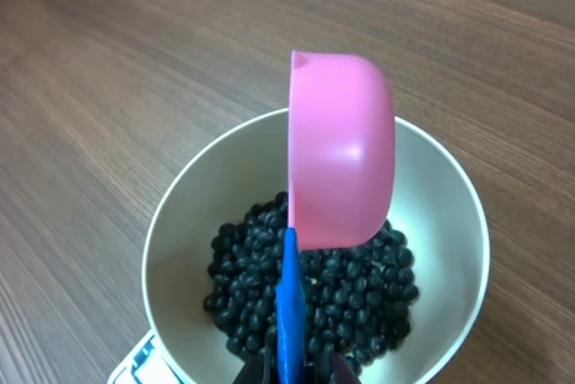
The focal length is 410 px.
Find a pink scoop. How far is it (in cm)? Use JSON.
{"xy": [341, 150], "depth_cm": 12.7}
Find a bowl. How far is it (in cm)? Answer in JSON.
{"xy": [233, 176], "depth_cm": 25.1}
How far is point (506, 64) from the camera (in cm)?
35.0
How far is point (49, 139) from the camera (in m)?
0.422
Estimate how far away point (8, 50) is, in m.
0.522
